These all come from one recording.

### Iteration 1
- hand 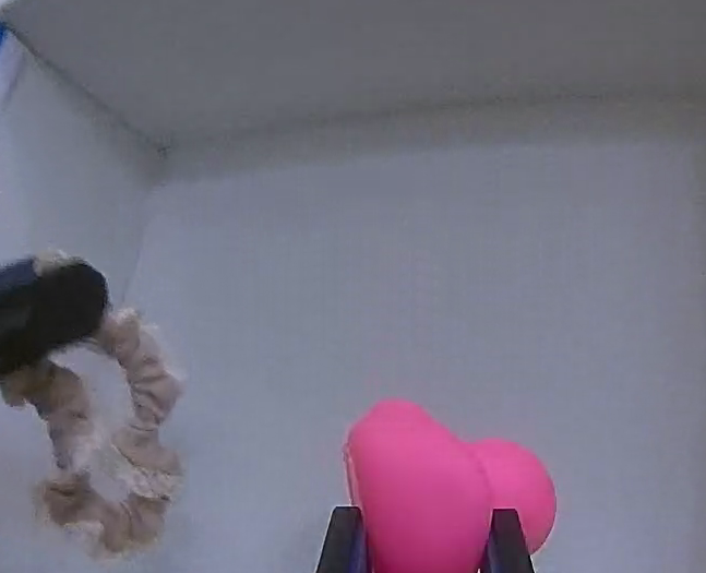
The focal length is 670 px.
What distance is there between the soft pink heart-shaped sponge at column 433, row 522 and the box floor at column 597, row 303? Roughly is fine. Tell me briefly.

Approximately 5 inches.

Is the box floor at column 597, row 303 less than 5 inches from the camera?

Nope


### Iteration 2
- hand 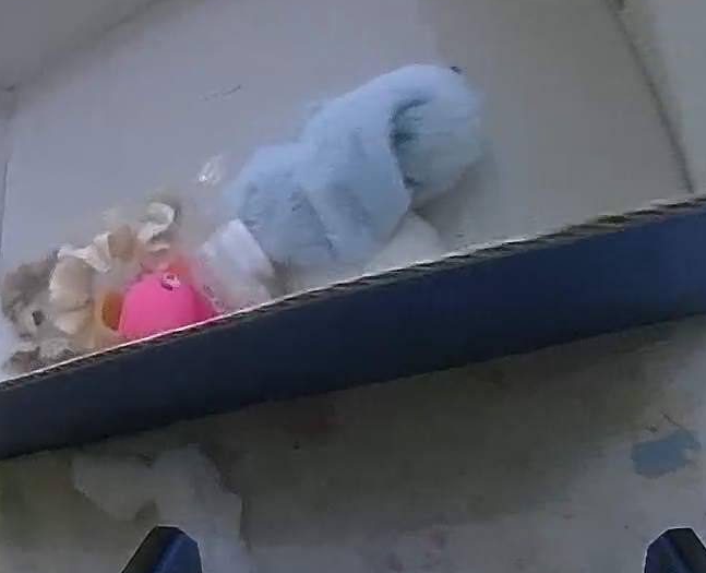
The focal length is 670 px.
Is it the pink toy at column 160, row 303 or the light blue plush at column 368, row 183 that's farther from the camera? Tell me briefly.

Probably the pink toy.

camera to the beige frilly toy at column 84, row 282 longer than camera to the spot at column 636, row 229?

Yep


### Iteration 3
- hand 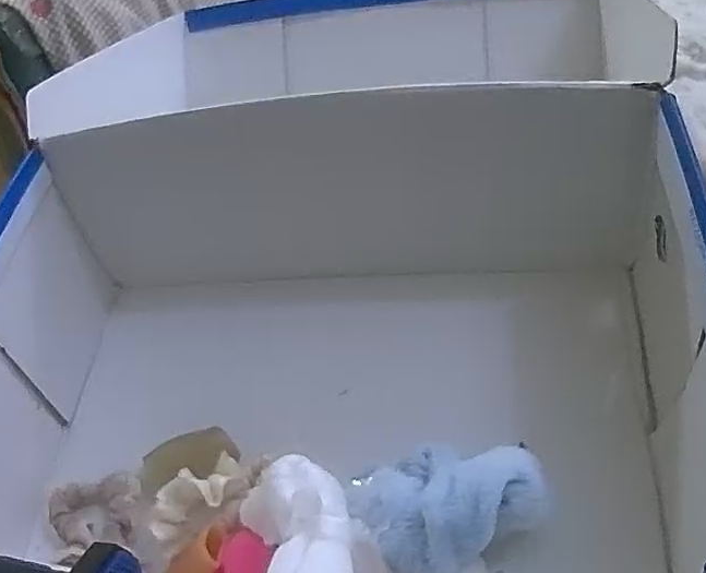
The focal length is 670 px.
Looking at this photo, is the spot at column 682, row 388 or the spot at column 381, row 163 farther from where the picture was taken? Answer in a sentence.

The spot at column 381, row 163 sits farther back.

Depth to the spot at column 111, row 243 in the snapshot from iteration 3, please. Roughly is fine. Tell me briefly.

Somewhere near 16 inches.

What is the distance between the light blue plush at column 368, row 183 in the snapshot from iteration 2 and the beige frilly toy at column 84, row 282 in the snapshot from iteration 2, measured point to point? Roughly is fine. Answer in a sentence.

It's about 5 inches.

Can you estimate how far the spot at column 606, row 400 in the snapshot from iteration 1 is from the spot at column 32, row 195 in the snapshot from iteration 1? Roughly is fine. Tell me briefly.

approx 9 inches

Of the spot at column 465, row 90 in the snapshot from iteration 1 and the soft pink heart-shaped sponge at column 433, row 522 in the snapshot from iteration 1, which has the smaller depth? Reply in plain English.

The soft pink heart-shaped sponge at column 433, row 522 in the snapshot from iteration 1, by the look of it.

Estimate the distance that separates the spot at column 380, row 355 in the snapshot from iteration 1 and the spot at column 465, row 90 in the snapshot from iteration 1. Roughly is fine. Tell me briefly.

About 4 inches apart.

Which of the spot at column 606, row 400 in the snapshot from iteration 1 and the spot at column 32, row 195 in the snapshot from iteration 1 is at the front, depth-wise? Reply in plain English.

the spot at column 606, row 400 in the snapshot from iteration 1

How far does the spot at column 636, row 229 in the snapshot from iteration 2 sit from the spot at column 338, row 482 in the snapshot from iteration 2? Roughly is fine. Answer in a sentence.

They're about 6 inches apart.

